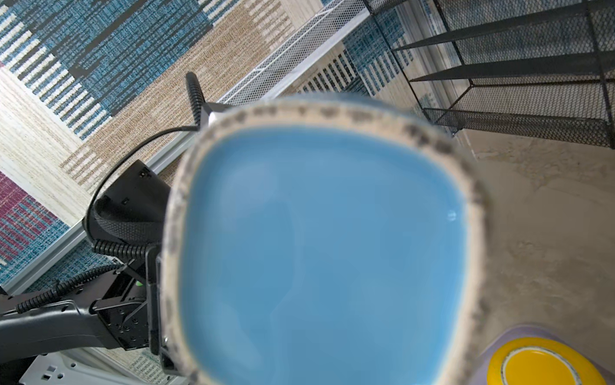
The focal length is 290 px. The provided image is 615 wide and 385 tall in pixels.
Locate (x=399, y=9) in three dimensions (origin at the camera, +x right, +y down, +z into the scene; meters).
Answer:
(0.198, -0.372, 0.681)

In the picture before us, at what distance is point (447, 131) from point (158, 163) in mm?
686

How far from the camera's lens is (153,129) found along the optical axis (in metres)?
0.576

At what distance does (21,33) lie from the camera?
471 millimetres

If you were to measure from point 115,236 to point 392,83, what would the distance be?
0.678m

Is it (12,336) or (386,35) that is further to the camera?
(386,35)

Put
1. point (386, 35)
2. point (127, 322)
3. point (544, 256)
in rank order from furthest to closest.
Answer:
point (386, 35) > point (544, 256) > point (127, 322)

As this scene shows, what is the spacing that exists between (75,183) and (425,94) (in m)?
0.793

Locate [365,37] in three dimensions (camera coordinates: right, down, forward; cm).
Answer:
(12.5, -32.1, 68.5)

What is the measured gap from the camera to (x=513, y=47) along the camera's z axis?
563mm

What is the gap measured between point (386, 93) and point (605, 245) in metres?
0.485

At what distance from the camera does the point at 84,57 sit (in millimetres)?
510

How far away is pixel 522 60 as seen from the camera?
1.838ft

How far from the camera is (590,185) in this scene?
1.507 feet

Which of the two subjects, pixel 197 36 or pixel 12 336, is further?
pixel 197 36

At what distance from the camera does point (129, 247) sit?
23.4cm

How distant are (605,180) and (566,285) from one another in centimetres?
17.7

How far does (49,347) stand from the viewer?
264mm

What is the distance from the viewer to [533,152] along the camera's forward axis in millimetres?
565

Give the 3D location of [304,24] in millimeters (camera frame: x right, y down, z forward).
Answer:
(-11, -323, 630)

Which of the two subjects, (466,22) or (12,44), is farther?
(466,22)

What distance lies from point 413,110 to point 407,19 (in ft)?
0.622

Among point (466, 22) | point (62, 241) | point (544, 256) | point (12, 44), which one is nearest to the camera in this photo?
point (544, 256)
